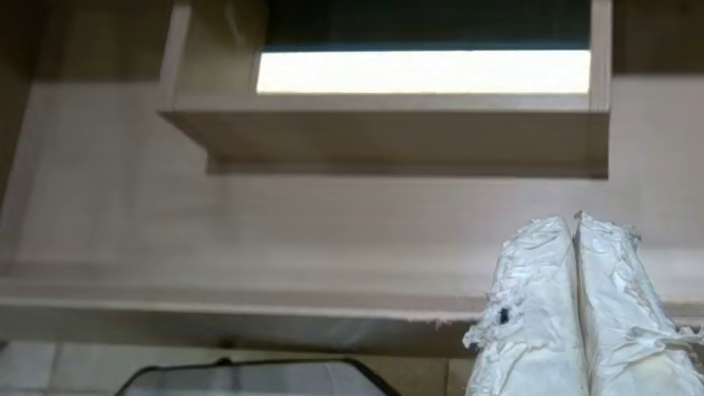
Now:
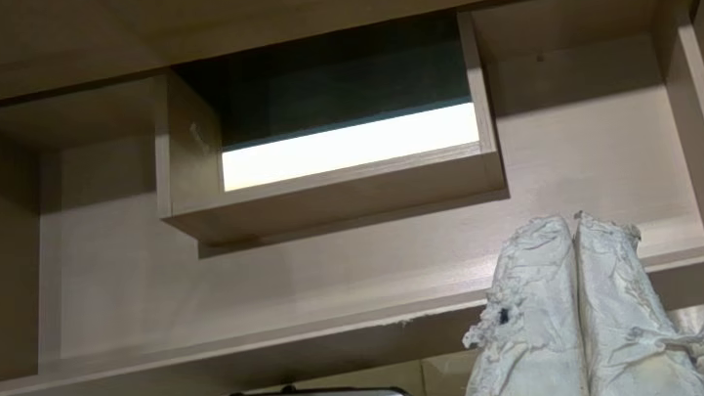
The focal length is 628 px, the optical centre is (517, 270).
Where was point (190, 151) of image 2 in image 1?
[220, 37]
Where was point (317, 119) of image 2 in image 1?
[386, 34]
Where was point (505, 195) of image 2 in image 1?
[602, 175]
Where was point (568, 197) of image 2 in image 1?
[683, 194]
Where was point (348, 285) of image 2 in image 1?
[378, 247]
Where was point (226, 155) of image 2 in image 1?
[266, 57]
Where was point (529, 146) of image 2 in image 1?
[649, 118]
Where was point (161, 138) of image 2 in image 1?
[181, 9]
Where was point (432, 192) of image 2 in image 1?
[510, 150]
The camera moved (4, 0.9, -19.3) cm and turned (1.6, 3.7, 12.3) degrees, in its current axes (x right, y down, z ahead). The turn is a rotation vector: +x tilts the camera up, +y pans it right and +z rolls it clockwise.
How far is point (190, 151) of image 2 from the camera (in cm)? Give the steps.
Match in image 1: (220, 37)
Lens distortion: small
Without the rotation = (220, 37) rotated by (-1.6, -3.7, -12.3) degrees = (129, 123)
Parallax in x = 129 - 190 = -61 px
Pixels from centre = 129 - 517 = -388 px
Depth = (focal length · move right - pixels from centre · move ahead) / parallax = (628 · 4 - (-388) · (-19.3)) / (-61) = (2512 - 7488.4) / (-61) = -4976.4 / (-61) = 81.6 cm
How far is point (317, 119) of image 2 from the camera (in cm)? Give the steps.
Match in image 1: (386, 34)
Lens distortion: small
Without the rotation = (386, 34) rotated by (-1.6, -3.7, -12.3) degrees = (299, 87)
Parallax in y = 87 - 119 = -32 px
Pixels from centre = 87 - 270 = -183 px
Depth = (focal length · move down - pixels from centre · move ahead) / parallax = (628 · 0.9 - (-183) · (-19.3)) / (-32) = (565.2 - 3531.9) / (-32) = -2966.7 / (-32) = 92.7 cm
